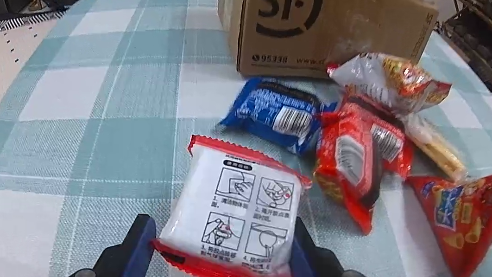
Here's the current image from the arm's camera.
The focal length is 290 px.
The side of the image the blue packet located at (x=276, y=116) must move toward to reach the white-and-orange noodle bag located at (x=389, y=79) is the right.
The blue packet located at (x=276, y=116), compared to the red packet located at (x=359, y=160), appears on the left side in the image.
Relative to the open cardboard box marked SF located at (x=320, y=19), the red packet located at (x=359, y=160) is, in the camera's directions, 0.0 cm right, 13.7 cm down and 6.2 cm back.
